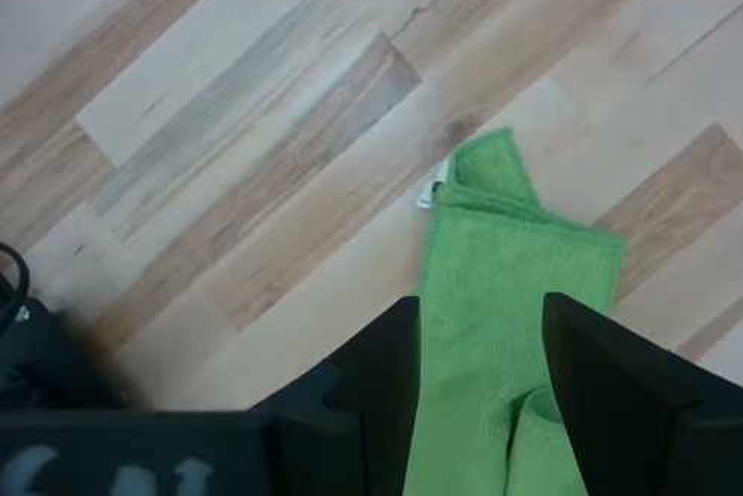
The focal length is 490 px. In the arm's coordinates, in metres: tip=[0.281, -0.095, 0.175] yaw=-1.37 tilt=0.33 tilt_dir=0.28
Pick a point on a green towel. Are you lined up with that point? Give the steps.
Green towel: pixel (510, 254)
Where the gripper would land: (461, 260)
Gap right in the image ≈ 0.028 m
Gap up in the image ≈ 0.002 m
Image right, in the arm's axes = (cos(yaw), sin(yaw)) = (cos(-1.37), sin(-1.37)) = (0.199, -0.980)
Image up, in the arm's axes = (-sin(yaw), cos(yaw)) = (0.980, 0.199)
Move = gap right × image right + gap up × image up = 0.028 × (0.199, -0.980) + 0.002 × (0.980, 0.199) = (0.008, -0.027) m
New position = tip + move = (0.281, -0.095) + (0.008, -0.027) = (0.289, -0.122) m
Length of the move = √(0.008² + (-0.027)²) = 0.028 m
Lined up (within 0.02 m)? 0.028 ≥ 0.02, so no
